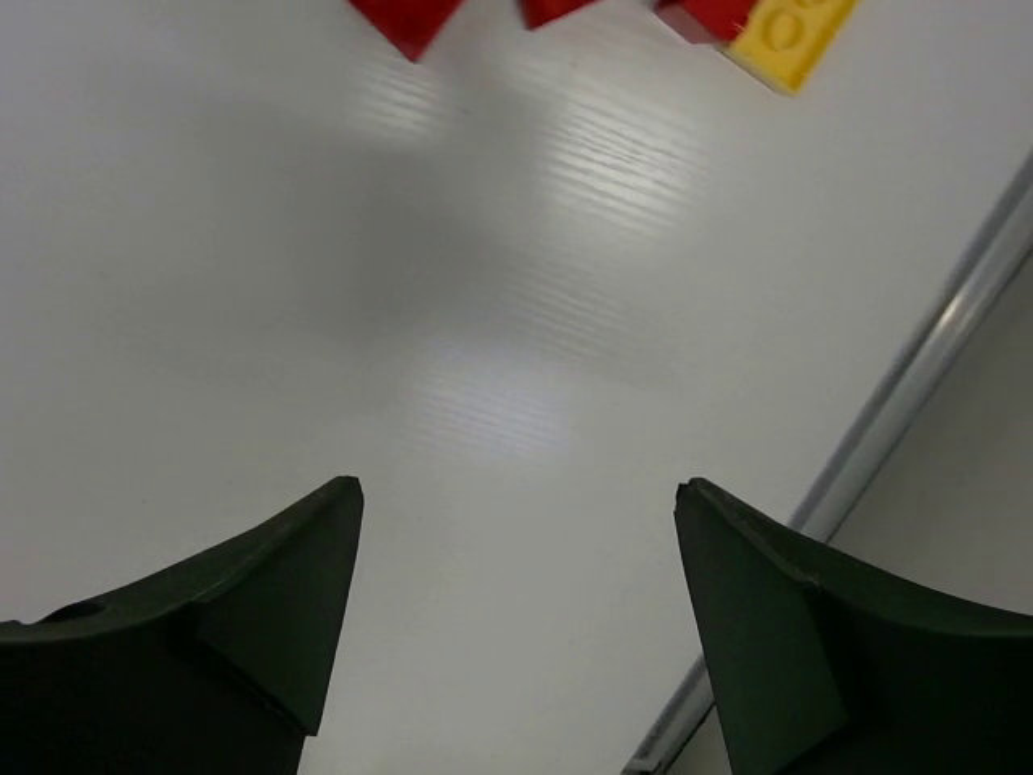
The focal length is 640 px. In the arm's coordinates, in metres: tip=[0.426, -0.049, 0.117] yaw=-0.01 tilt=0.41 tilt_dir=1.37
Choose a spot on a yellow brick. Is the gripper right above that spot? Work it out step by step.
Yellow brick: pixel (791, 37)
Where the gripper would land: (492, 308)
Gap right in the image ≈ 0.108 m
Gap up in the image ≈ 0.101 m
Image right, in the arm's axes = (cos(yaw), sin(yaw)) = (cos(-0.01), sin(-0.01)) = (1.000, -0.010)
Image up, in the arm's axes = (-sin(yaw), cos(yaw)) = (0.010, 1.000)
Move = gap right · image right + gap up · image up = 0.108 · (1.000, -0.010) + 0.101 · (0.010, 1.000) = (0.109, 0.100) m
New position = tip + move = (0.426, -0.049) + (0.109, 0.100) = (0.535, 0.051) m
Distance to move = √(0.109² + 0.100²) = 0.148 m
Lined up (within 0.02 m)? 0.148 ≥ 0.02, so no
